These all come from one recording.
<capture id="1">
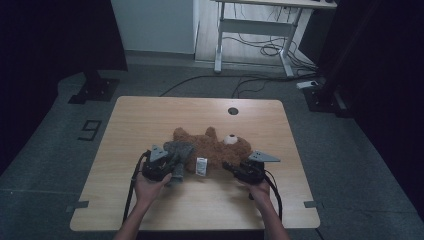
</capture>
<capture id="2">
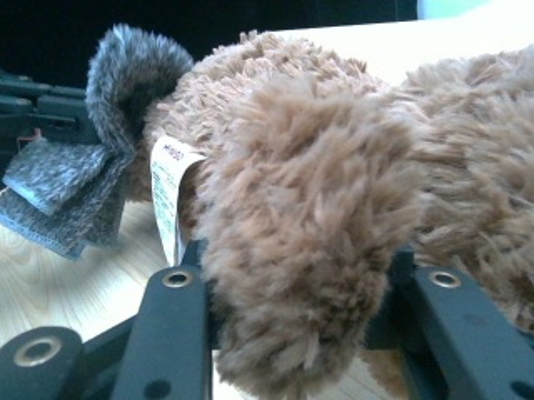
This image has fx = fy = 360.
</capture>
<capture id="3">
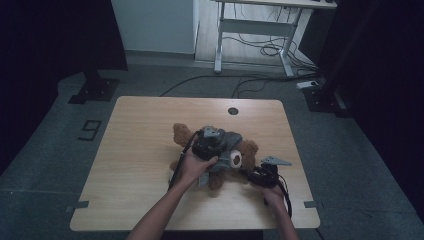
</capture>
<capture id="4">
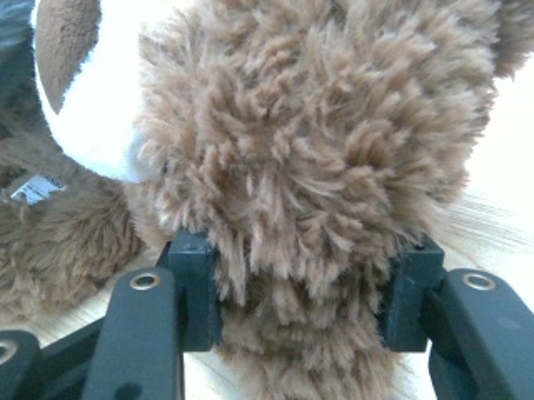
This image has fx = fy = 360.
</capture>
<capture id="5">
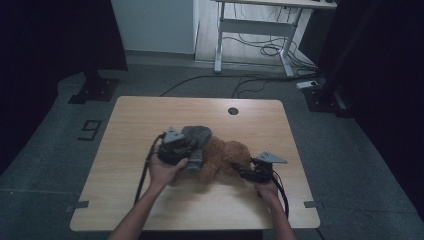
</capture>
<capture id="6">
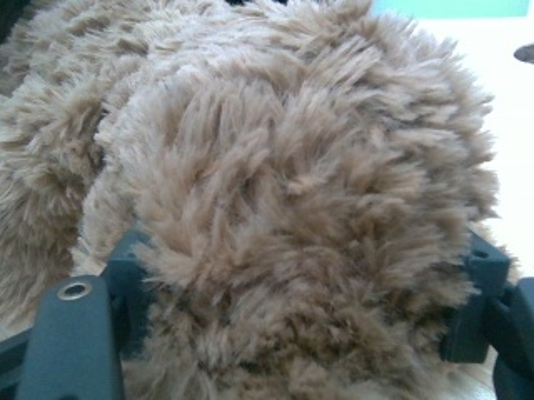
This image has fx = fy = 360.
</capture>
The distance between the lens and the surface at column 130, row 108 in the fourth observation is 8.0cm.
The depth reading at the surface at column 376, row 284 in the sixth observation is 7.3cm.
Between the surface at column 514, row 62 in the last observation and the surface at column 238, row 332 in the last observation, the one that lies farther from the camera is the surface at column 514, row 62 in the last observation.
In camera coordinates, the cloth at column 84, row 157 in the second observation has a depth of 20.6cm.
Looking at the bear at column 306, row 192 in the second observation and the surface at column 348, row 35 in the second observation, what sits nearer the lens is the bear at column 306, row 192 in the second observation.
